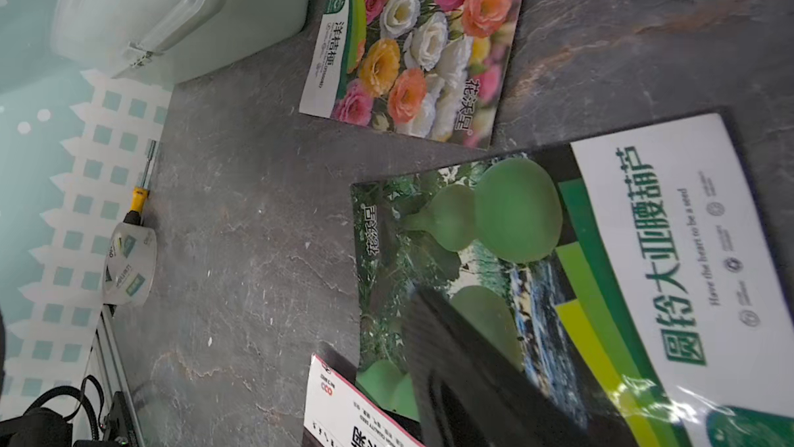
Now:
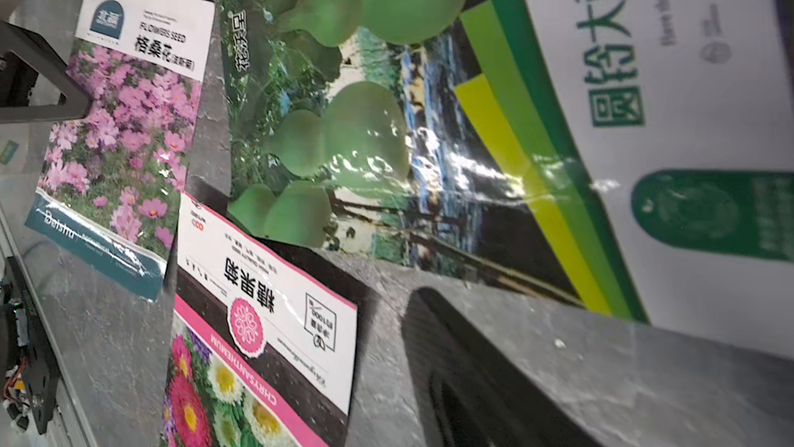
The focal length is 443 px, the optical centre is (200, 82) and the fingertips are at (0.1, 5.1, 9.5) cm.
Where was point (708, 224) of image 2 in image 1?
out of view
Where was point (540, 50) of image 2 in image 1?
[620, 289]
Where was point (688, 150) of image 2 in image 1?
[742, 392]
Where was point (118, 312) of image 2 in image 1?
out of view
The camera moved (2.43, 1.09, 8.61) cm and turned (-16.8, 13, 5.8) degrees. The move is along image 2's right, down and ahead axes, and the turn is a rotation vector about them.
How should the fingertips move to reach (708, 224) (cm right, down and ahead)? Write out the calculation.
In image 1: out of view, so can't triangulate
Depth by eye ~ 9.5 cm
Right of the camera ~ 11.0 cm
Down from the camera ~ 2.9 cm
Offset = (right, down, depth) - fingertips = (11.0, 2.9, 9.5) - (0.1, 5.1, 9.5) = (10.9, -2.2, 0.0) cm
Between the fingers? no
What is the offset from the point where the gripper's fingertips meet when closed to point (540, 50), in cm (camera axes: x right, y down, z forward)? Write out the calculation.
In image 1: (620, 289)
Lens distortion: small
Without the rotation = (620, 289) rotated by (16.8, -13, -5.8) degrees = (450, 98)
Shift in x = 450 - 540 = -90 px
Pixels from centre = 450 - 200 = 250 px
Depth = (focal length * move right - pixels from centre * move ahead) / shift = (443 * 2.43 - 250 * 8.61) / (-90) = (1076.49 - 2152.5) / (-90) = -1076.01 / (-90) = 12.0 cm
Right of the camera = (x - centre x) * depth / focal length = (540 - 200) * 12.0 / 443 = 9.2 cm
Down from the camera = (y - centre y) * depth / focal length = (50 - 82) * 12.0 / 443 = -0.9 cm
Offset = (right, down, depth) - fingertips = (9.2, -0.9, 12.0) - (0.1, 5.1, 9.5) = (9.1, -6.0, 2.5) cm
Between the fingers? no
